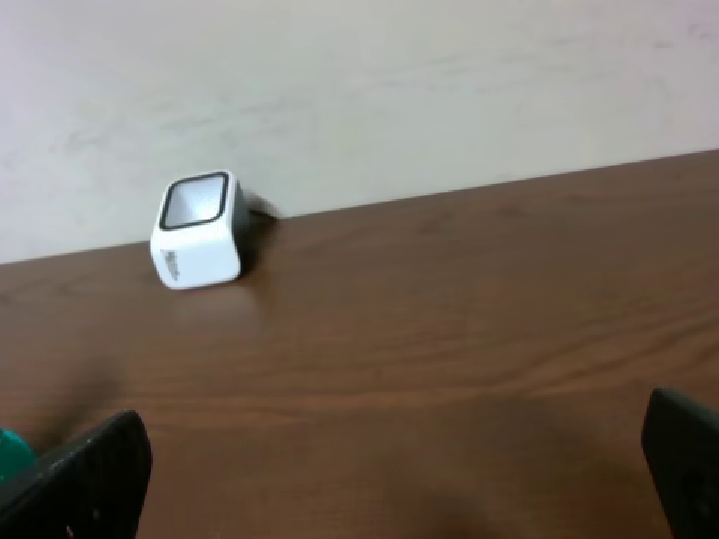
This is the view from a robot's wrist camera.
Input: Quick one: how much further out is the surface at (208, 244) than the surface at (454, 424) in millimeters?
Output: Subtracting the depth of the surface at (454, 424) from that of the surface at (208, 244) gives 191 millimeters.
Input: Checking: how far is the surface at (462, 211) from my camera right now in millimeters?
Output: The distance from the camera to the surface at (462, 211) is 545 millimeters.
Input: Checking: how far is the surface at (244, 119) from my camera right now in millimeters?
Output: From the lens, the surface at (244, 119) is about 576 millimeters away.
